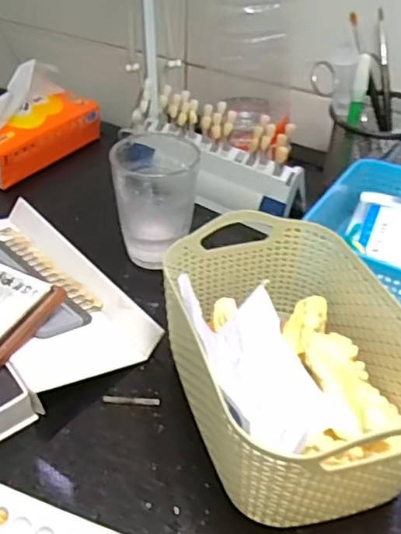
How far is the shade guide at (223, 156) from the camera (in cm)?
53.4
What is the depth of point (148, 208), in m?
0.432
